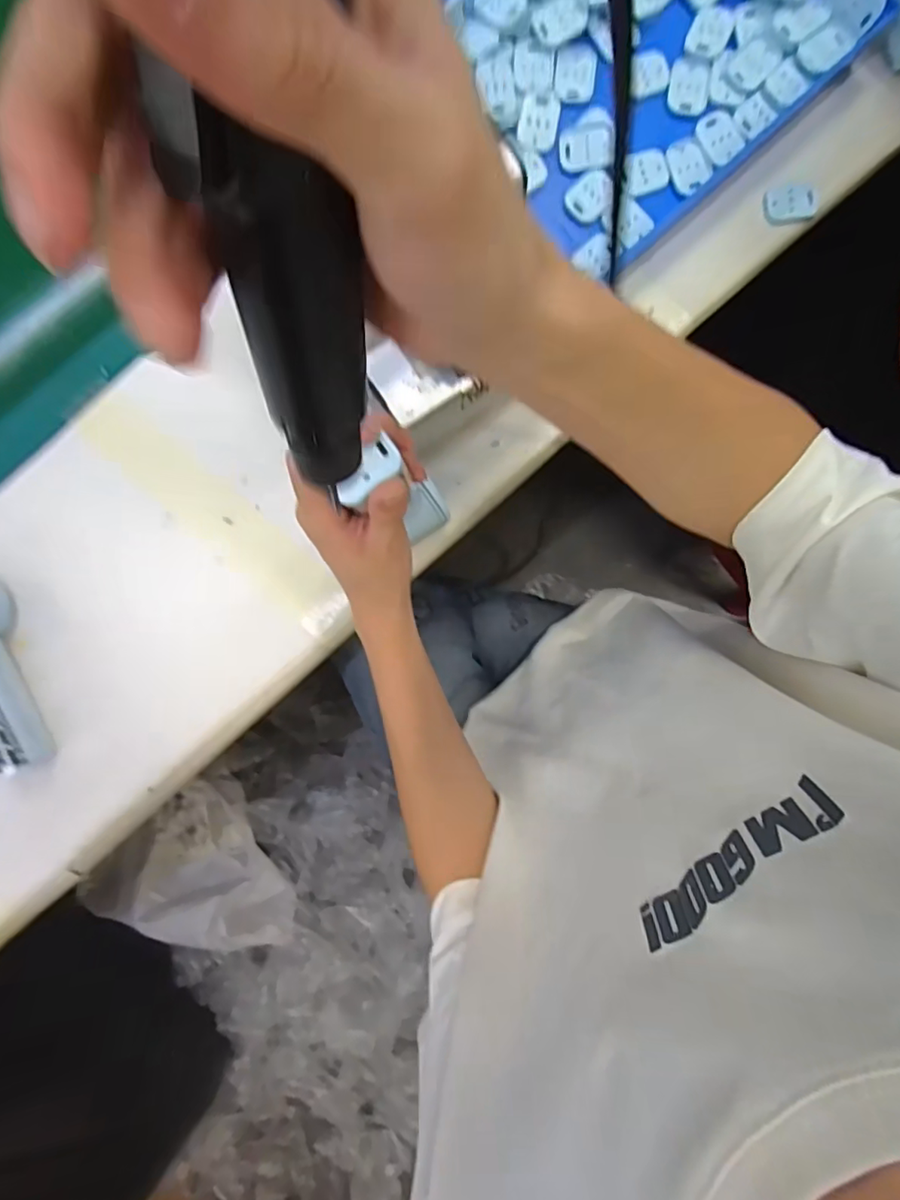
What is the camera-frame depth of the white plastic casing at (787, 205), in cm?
43.0
